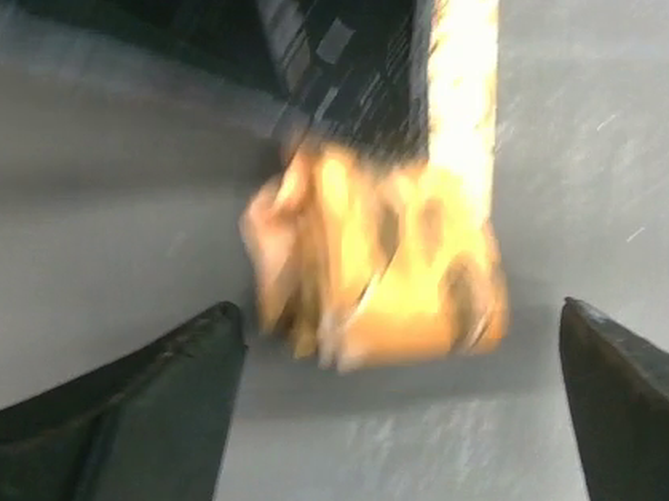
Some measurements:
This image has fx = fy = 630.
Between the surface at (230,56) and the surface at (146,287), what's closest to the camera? In the depth comparison of the surface at (230,56) and the surface at (146,287), the closer one is the surface at (230,56).
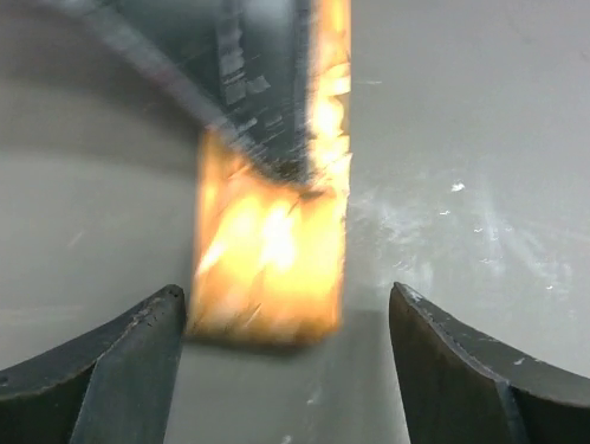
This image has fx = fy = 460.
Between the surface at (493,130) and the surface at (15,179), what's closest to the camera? In the depth comparison of the surface at (493,130) and the surface at (15,179), the closer one is the surface at (15,179).
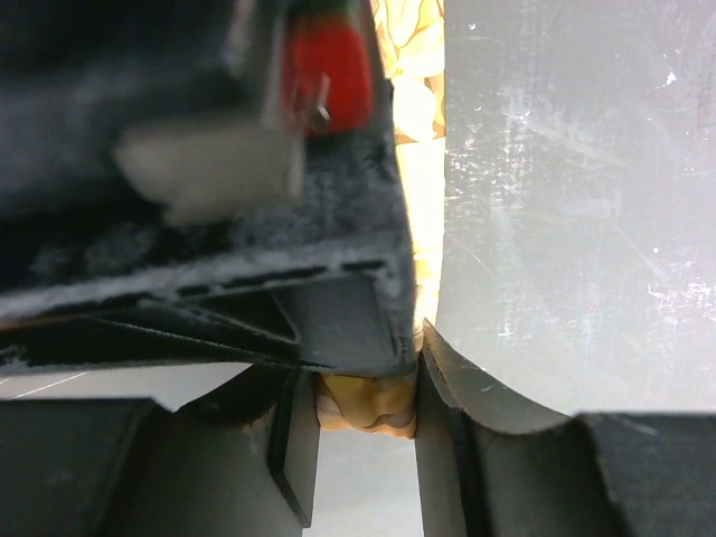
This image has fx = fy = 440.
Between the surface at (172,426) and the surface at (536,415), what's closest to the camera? In the depth comparison of the surface at (172,426) and the surface at (536,415), the closer one is the surface at (172,426).
